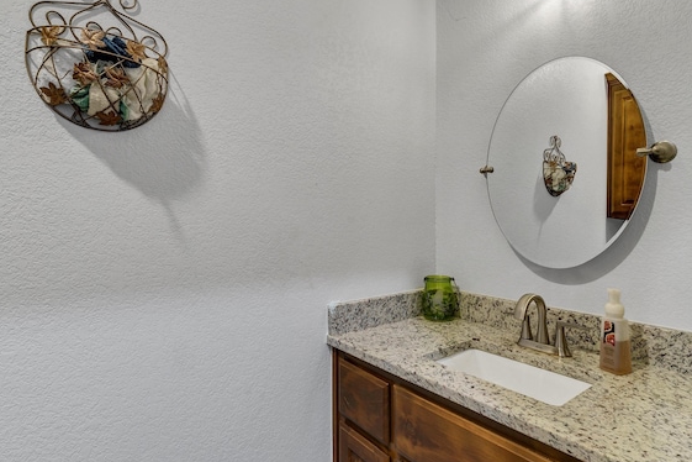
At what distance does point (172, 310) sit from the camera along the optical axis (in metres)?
1.01

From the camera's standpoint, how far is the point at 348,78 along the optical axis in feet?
4.32

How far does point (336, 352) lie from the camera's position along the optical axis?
1274mm

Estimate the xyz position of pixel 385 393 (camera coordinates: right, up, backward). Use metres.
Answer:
(0.11, -0.46, -1.08)

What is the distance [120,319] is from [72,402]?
0.66 feet

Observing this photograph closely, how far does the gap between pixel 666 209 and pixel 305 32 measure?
114 centimetres

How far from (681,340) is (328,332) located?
95 centimetres

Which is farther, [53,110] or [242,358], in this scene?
[242,358]

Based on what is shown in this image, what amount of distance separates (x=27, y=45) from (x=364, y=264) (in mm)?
1069

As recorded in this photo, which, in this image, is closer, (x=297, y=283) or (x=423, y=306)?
(x=297, y=283)

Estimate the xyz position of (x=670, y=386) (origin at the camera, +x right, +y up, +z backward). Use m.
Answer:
(0.75, -0.36, -0.89)

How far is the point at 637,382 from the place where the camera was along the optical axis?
0.91m

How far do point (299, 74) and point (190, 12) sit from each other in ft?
1.11

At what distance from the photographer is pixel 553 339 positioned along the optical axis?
1174 millimetres

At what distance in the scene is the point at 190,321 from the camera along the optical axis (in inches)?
40.9

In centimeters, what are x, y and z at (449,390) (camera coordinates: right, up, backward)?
(24, -37, -89)

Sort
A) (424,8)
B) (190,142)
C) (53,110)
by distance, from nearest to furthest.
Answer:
(53,110) < (190,142) < (424,8)

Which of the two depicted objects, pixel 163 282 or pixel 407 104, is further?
pixel 407 104

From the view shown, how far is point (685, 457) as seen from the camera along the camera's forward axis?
0.63 metres

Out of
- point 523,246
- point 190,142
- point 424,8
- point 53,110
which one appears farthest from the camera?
point 424,8

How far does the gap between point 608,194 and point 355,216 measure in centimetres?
75

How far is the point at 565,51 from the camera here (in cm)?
116

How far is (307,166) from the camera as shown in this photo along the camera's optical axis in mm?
1228
